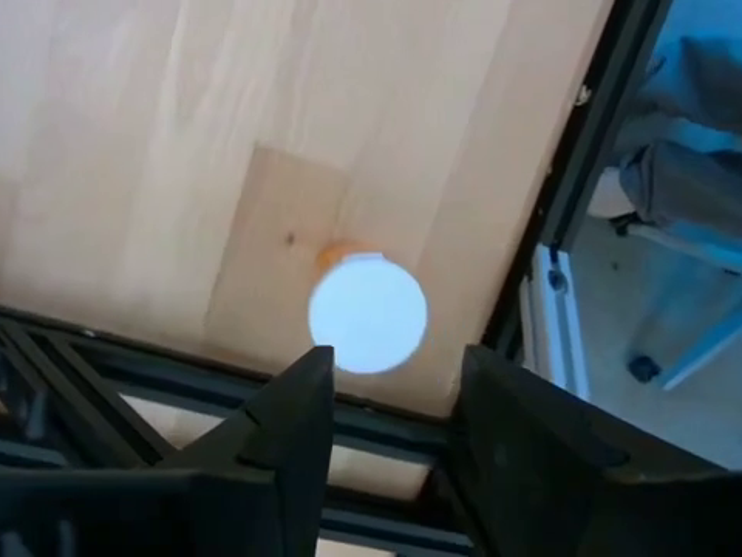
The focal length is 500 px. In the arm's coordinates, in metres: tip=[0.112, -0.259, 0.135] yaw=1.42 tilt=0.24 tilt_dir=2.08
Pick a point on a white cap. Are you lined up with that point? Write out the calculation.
White cap: at (367, 316)
Where the gripper would land: (336, 290)
Gap right in the picture ≈ 0.012 m
Gap up in the picture ≈ -0.010 m
Picture right, in the arm's axes = (cos(yaw), sin(yaw)) = (cos(1.42), sin(1.42)) = (0.150, 0.989)
Picture up, in the arm's axes = (-sin(yaw), cos(yaw)) = (-0.989, 0.150)
Move = gap right × picture right + gap up × picture up = 0.012 × (0.150, 0.989) + (-0.010) × (-0.989, 0.150) = (0.012, 0.010) m
Target = tip + move = (0.112, -0.259) + (0.012, 0.010) = (0.124, -0.249) m
Distance to move = √(0.012² + 0.010²) = 0.016 m
Lined up (within 0.02 m)? 0.016 < 0.02, so yes
